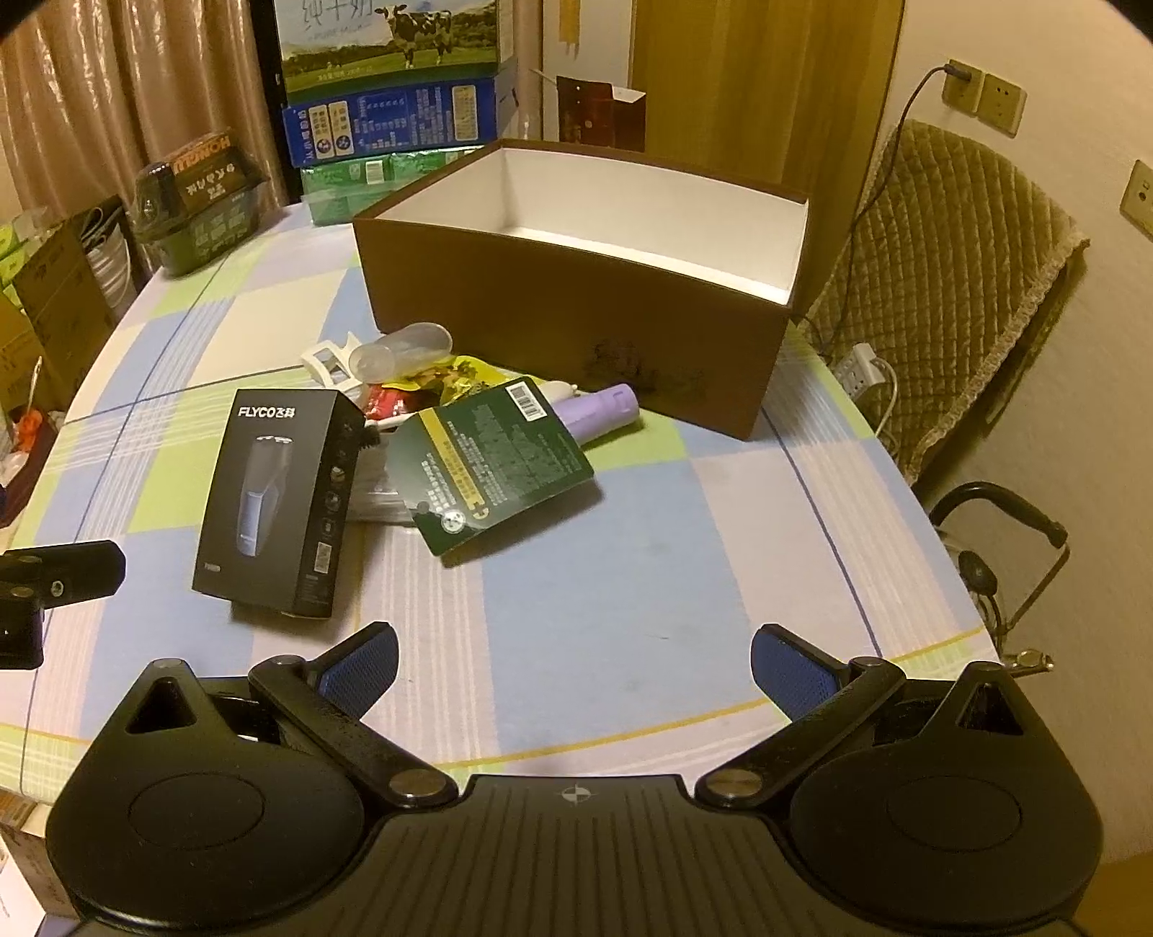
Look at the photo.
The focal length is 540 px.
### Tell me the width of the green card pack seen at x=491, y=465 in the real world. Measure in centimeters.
My estimate is 10.9 cm.

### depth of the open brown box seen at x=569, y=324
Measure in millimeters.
Close to 360 mm.

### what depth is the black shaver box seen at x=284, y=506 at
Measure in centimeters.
I'd say 24.8 cm.

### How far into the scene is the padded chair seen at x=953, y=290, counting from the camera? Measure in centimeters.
I'd estimate 61.2 cm.

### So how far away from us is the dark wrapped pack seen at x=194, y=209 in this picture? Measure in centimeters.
49.7 cm or so.

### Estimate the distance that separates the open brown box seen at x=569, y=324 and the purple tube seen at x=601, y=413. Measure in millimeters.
approx 66 mm

